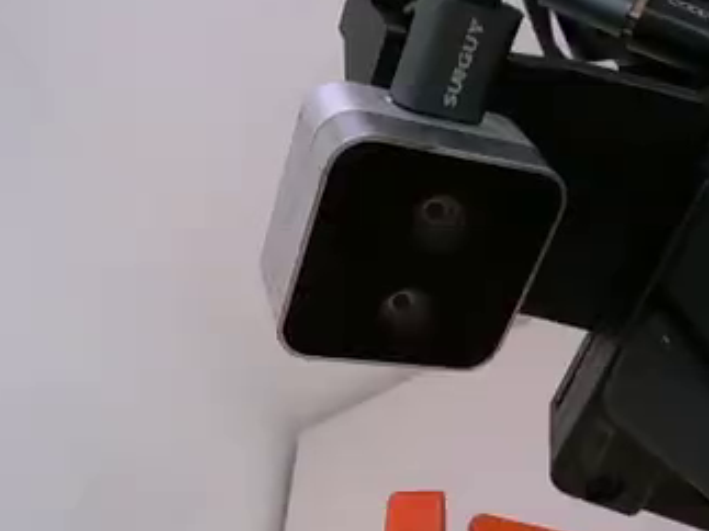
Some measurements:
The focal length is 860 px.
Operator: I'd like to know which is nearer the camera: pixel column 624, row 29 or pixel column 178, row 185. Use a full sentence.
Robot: Comparing how far pixel column 624, row 29 and pixel column 178, row 185 are from the camera, the nearer is pixel column 624, row 29.
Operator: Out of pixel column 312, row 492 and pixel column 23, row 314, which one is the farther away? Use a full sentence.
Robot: Between pixel column 312, row 492 and pixel column 23, row 314, the object deeper in the scene is pixel column 312, row 492.
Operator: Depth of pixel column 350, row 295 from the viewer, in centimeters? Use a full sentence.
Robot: Pixel column 350, row 295 lies at roughly 14.1 cm from the camera.
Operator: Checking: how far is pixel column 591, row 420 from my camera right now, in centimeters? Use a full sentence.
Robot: The camera's distance to pixel column 591, row 420 comes out to 15.5 cm.
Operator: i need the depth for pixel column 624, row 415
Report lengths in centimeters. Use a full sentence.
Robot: The range from the camera to pixel column 624, row 415 is 13.9 cm.
